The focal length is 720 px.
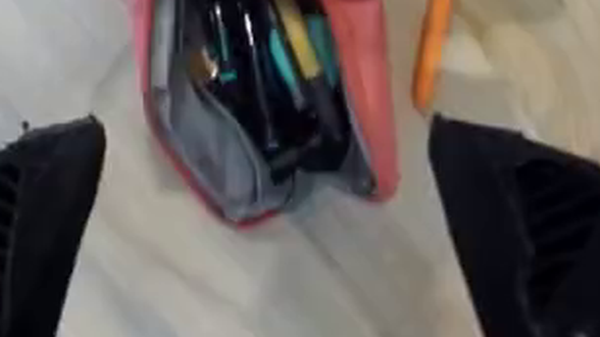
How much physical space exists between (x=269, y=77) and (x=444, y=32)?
9.4cm

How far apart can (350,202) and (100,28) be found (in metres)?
0.16

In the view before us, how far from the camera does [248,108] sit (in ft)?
1.14

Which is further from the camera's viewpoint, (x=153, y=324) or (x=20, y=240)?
(x=153, y=324)

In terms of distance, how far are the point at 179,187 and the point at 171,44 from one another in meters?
0.13

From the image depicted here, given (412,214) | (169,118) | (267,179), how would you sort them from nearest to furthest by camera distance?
(169,118) → (267,179) → (412,214)

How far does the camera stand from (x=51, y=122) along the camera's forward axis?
0.38 meters

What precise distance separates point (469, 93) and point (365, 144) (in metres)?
0.11

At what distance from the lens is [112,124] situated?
0.38 metres

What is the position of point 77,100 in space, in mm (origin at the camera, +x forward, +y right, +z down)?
(377, -119, -36)

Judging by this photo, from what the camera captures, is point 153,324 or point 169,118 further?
point 153,324

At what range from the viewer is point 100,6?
1.190 feet

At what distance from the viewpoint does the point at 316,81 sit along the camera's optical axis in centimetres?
33.8

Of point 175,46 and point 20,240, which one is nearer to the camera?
point 20,240

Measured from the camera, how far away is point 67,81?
1.225ft

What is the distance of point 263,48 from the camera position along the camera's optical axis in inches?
13.43

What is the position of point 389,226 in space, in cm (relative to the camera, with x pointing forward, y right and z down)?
(40.3, 4.8, 3.1)

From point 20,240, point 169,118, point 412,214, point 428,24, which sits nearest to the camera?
point 20,240

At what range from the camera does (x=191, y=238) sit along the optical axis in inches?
15.77

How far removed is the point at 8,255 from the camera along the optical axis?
13.4cm

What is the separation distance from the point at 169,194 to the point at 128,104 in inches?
2.14

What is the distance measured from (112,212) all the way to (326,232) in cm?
11.8

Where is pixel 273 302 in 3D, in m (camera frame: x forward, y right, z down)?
(0.413, -0.015, 0.074)
